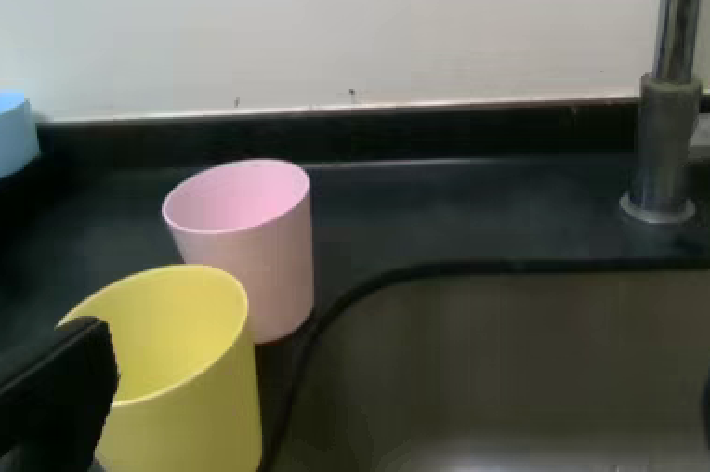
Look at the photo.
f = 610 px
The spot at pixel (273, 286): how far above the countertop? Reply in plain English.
The spot at pixel (273, 286) is 47 mm above the countertop.

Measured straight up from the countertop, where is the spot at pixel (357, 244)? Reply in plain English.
The spot at pixel (357, 244) is 0 mm above the countertop.

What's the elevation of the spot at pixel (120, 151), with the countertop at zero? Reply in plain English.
Relative to the countertop, the height of the spot at pixel (120, 151) is 18 mm.

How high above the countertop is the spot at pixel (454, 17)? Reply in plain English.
Measured up from the countertop, the spot at pixel (454, 17) is at 117 mm.

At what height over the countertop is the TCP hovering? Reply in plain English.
To bring its tips level with the countertop, the hand must descend 172 mm.

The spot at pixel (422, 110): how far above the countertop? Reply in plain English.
Measured up from the countertop, the spot at pixel (422, 110) is at 44 mm.

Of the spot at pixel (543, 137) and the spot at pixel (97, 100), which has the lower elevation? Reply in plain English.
The one that's lower is the spot at pixel (543, 137).

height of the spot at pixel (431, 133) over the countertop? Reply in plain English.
Measured up from the countertop, the spot at pixel (431, 133) is at 24 mm.

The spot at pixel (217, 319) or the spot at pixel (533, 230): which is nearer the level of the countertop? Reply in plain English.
Of the spot at pixel (217, 319) and the spot at pixel (533, 230), the spot at pixel (533, 230) is lower.

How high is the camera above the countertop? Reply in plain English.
The camera is 248 mm above the countertop.

